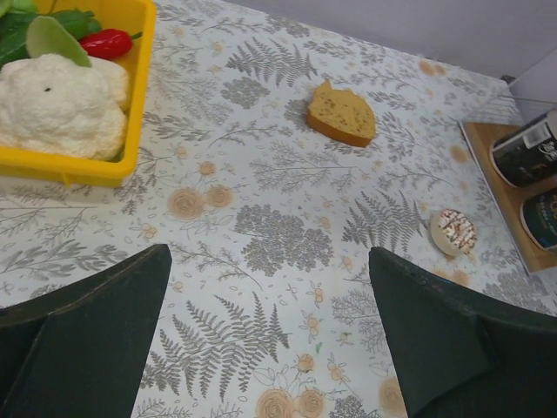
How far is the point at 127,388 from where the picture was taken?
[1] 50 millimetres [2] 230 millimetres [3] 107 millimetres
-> 3
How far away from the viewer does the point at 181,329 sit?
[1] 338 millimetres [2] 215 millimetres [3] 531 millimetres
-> 1
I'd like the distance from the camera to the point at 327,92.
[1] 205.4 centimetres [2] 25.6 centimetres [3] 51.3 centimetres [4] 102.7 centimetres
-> 3
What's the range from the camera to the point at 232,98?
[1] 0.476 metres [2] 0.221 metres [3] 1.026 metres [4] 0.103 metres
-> 1
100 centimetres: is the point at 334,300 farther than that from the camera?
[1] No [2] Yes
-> 1
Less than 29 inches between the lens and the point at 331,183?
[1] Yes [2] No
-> 1
